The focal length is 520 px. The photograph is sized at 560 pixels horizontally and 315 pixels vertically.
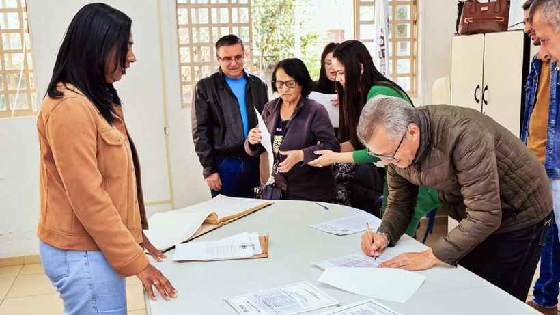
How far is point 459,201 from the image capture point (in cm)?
188

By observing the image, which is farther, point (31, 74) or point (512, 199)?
point (31, 74)

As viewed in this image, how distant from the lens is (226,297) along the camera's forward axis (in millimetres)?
1560

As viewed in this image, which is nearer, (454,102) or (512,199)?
(512,199)

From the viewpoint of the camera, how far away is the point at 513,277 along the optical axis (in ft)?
6.10

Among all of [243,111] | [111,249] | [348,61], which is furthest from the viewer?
[243,111]

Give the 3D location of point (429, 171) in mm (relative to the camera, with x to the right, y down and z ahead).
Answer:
(481, 44, 1689)

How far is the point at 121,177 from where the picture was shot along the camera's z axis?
147 cm

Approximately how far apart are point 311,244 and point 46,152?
1.03 meters

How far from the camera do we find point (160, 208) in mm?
4367

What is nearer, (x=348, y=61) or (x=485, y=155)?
(x=485, y=155)

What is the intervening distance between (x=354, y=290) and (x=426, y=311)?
0.22 meters

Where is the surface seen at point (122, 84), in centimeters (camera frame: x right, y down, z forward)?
(-123, -57, 411)

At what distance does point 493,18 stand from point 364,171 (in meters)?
1.52

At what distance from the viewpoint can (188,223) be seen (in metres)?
2.26

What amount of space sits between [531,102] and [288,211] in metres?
1.45

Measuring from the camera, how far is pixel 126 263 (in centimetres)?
146

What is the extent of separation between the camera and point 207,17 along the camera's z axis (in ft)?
14.1

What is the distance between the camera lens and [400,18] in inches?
184

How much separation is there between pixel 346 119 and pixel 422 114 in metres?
1.01

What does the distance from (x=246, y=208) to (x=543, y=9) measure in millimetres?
1518

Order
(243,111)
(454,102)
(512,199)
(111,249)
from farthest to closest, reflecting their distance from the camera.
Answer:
(454,102), (243,111), (512,199), (111,249)

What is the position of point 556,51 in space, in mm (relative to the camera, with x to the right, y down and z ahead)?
(1073, -411, 2035)
